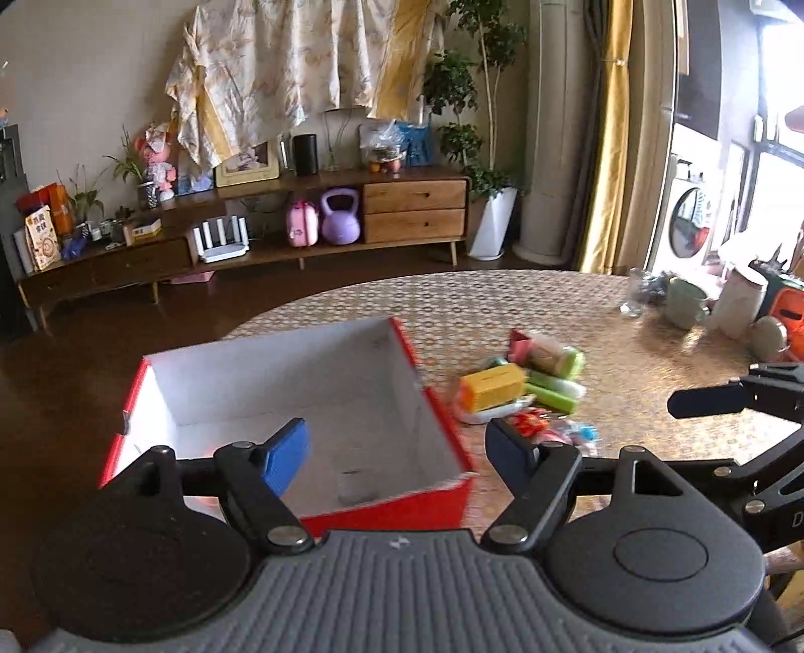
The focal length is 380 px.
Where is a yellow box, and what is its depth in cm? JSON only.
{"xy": [495, 386], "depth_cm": 41.0}
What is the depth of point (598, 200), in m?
1.597
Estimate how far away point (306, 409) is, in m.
0.430
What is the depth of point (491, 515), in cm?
32.6
